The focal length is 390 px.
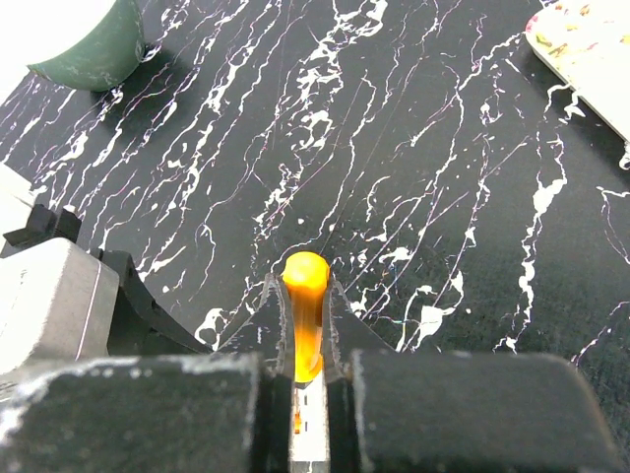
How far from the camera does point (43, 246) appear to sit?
10.9 cm

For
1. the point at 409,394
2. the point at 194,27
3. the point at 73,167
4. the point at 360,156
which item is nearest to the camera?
the point at 409,394

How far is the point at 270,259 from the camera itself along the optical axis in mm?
294

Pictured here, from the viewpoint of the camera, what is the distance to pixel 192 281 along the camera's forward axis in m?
0.31

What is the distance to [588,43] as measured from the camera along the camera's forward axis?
0.28 m

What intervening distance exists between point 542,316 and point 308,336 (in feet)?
0.49

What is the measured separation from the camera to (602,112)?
242 millimetres

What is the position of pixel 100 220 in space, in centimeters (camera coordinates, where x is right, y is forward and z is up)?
(-21.6, 38.0, 2.0)

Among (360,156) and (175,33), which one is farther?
(175,33)

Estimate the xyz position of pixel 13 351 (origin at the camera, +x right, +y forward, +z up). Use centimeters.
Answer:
(-8.0, 10.0, -2.9)

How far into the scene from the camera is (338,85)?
349 mm

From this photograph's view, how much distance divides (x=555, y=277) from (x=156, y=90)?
0.44m

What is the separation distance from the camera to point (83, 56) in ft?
1.36

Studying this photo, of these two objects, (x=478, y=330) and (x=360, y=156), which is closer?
(x=478, y=330)

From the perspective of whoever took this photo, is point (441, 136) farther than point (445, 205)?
Yes

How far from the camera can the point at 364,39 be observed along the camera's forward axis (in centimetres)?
36.3

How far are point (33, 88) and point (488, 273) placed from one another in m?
0.65

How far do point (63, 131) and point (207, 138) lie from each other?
0.23 meters

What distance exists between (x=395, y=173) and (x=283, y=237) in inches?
3.83

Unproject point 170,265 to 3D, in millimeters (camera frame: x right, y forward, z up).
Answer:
(-125, 325, -21)

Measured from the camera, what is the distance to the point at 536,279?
22.6 cm

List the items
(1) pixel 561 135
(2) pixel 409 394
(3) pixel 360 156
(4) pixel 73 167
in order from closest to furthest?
(2) pixel 409 394 < (1) pixel 561 135 < (3) pixel 360 156 < (4) pixel 73 167

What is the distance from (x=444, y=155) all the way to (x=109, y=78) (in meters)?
0.41
